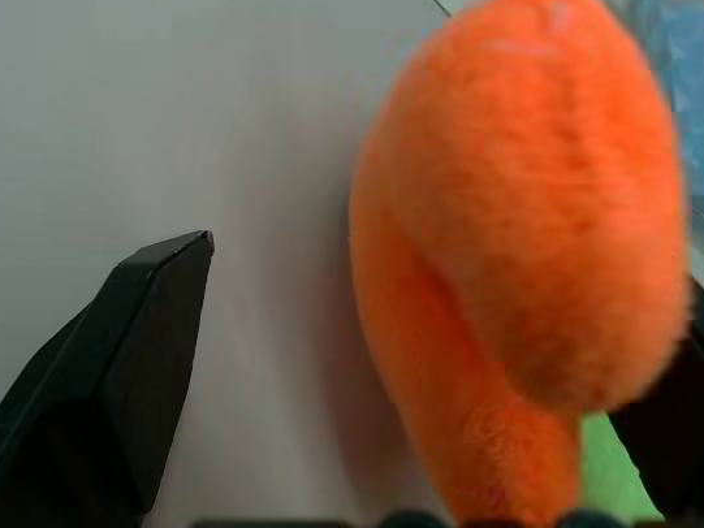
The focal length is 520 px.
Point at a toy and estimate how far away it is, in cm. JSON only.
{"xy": [518, 215], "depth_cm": 5.7}
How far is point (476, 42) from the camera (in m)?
0.062
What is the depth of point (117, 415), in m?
0.061
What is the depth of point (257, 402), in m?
0.101
